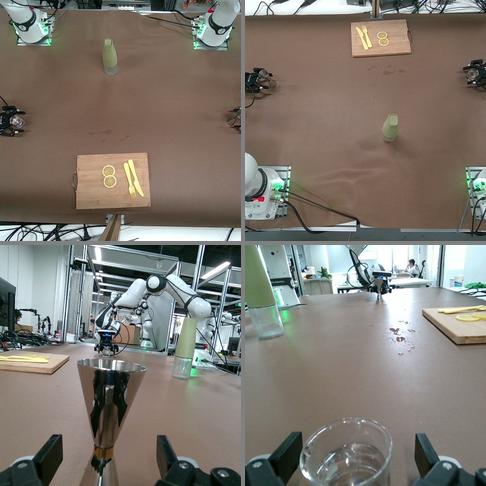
Q: What is the distance between the camera and pixel 283,471? Report lengths in centimetres. Format: JSON
A: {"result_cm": 11.9}
Q: Tell me which of pixel 382,266 and the cup at 346,450 sits nearer to the lens. Format: JSON
A: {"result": "cup at 346,450"}
Q: dist pixel 259,361 to the cup at 346,450? Report lengths in centimetres. Format: JSON
A: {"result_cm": 30.4}
Q: How far is pixel 247,368 from me, looking through this camera? Report lengths in centimetres. Format: JSON
A: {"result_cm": 35.8}
Q: Where along the depth axis is pixel 259,361, counting from the camera? Report lengths in centimetres. Format: JSON
A: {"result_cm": 38.7}
